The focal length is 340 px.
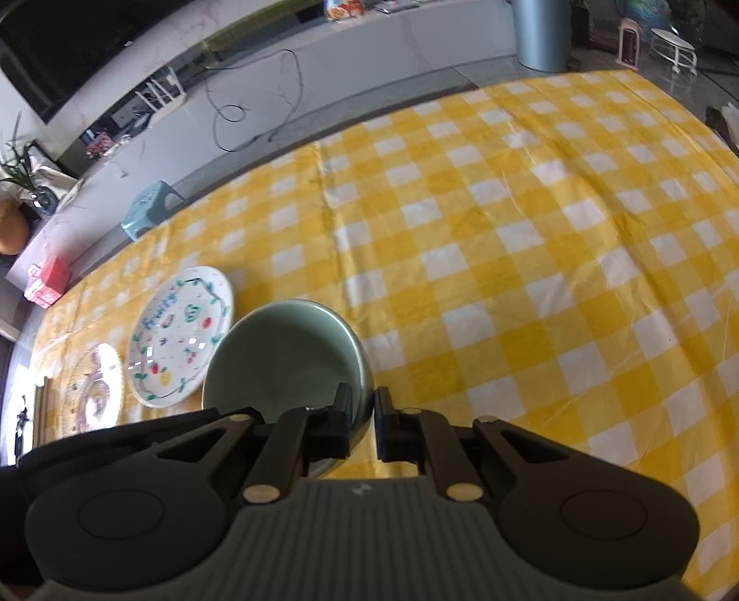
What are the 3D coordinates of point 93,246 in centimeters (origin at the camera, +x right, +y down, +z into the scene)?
(-144.2, -34.9, 141.0)

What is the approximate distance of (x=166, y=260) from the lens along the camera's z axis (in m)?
0.371

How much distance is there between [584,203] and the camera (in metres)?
0.237

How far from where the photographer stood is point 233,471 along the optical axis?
0.070 m

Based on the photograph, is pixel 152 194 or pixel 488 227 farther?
pixel 152 194

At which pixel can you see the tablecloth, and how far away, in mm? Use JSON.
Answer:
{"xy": [530, 258], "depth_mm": 232}

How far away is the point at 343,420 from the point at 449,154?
0.295 meters

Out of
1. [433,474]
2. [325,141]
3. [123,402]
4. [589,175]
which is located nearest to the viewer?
[433,474]

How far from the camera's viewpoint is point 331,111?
47.03 inches

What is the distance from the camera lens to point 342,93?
3.911 ft

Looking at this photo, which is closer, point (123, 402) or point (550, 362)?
point (550, 362)

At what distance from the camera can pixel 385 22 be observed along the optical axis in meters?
0.961

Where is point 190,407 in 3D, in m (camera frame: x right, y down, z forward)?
(-0.146, 0.081, 0.260)

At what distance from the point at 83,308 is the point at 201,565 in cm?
55.5

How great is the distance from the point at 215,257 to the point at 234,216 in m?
0.057

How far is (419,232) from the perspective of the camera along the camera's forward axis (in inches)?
10.74

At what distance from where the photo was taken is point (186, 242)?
1.217ft

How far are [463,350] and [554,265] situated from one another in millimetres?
95
